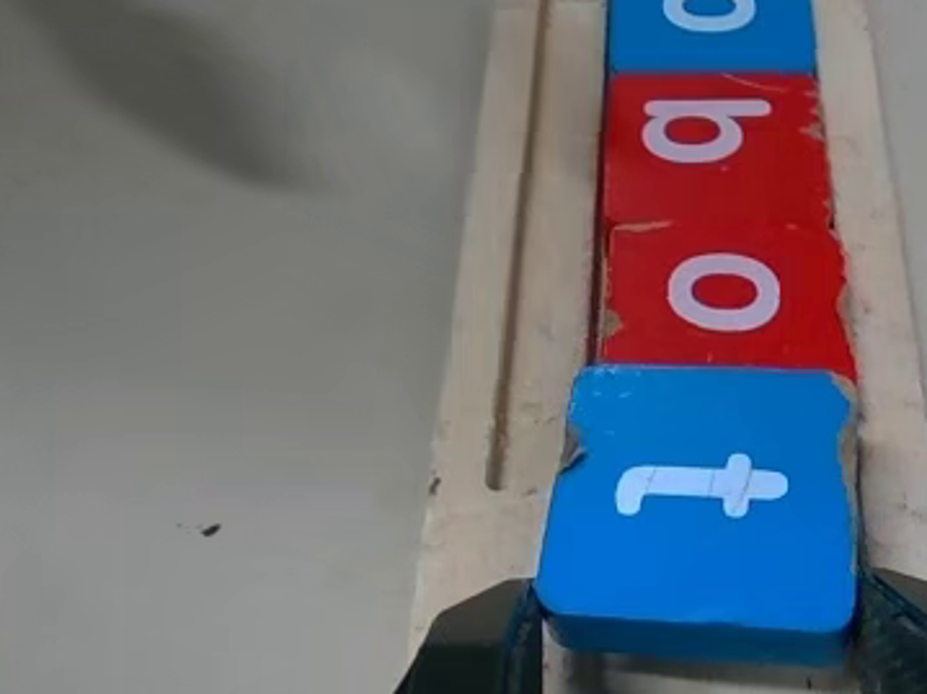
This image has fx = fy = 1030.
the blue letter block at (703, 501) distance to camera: 9.6 centimetres
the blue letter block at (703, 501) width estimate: 2.8 centimetres
